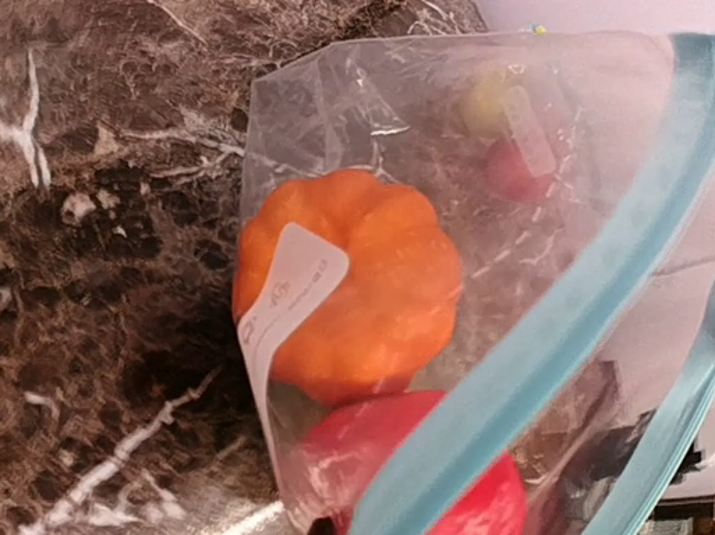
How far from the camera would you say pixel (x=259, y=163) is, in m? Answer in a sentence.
From where the picture was taken, pixel (x=259, y=163) is about 0.259 meters away.
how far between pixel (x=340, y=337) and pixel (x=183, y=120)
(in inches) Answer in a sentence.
Pixel (x=183, y=120) lies at a distance from pixel (x=340, y=337) of about 6.2 inches.
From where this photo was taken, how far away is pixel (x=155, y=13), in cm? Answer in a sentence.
From the lens, pixel (x=155, y=13) is about 23.1 centimeters away.
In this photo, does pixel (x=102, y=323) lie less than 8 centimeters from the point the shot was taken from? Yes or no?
no
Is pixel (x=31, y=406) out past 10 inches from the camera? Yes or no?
no
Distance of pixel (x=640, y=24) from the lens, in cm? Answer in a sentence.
The depth of pixel (x=640, y=24) is 56.1 centimeters.
